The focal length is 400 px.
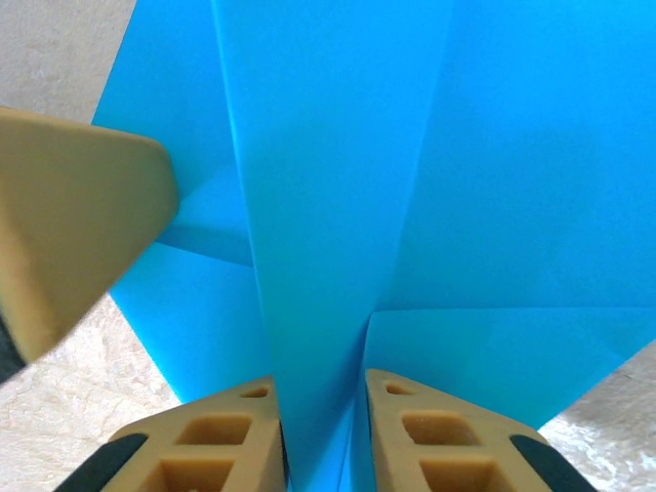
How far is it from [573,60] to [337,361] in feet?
0.237

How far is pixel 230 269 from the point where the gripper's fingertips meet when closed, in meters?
0.039

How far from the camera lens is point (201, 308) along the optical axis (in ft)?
0.357

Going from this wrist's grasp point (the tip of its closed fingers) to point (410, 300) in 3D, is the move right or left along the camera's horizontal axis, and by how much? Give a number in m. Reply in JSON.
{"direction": "right", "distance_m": 0.018}

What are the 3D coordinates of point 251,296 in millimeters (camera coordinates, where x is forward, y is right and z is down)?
(105, -19, 14)

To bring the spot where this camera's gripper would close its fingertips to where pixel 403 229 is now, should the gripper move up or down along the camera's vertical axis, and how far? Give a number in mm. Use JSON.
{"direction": "up", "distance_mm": 37}

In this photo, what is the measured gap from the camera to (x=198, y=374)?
115 mm

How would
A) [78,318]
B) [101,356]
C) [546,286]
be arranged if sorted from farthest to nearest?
[101,356], [546,286], [78,318]

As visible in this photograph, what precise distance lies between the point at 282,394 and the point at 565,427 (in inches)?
2.56

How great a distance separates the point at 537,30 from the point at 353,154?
4.1cm

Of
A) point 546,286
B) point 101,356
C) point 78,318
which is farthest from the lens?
point 101,356

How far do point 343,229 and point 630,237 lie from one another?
0.054m

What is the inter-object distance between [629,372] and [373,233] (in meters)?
0.061

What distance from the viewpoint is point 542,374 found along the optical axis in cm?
8.3

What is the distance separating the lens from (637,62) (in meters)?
0.070

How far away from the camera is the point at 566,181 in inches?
3.05

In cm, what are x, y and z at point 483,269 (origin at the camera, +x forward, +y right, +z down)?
(8.5, 3.3, 0.5)

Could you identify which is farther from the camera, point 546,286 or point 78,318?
point 546,286

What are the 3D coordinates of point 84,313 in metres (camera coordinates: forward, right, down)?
(0.062, -0.037, 0.011)

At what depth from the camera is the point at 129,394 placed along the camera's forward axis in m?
0.138

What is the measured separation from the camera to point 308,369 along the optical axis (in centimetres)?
7.7

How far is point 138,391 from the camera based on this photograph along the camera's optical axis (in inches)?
5.37

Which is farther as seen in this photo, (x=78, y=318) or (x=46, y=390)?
(x=46, y=390)

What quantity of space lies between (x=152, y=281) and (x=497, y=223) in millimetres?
91

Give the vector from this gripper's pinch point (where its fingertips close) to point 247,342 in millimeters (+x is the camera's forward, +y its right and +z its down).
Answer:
(14, -22, -7)

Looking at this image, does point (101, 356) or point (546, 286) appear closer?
point (546, 286)

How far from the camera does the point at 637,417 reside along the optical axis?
0.085 metres
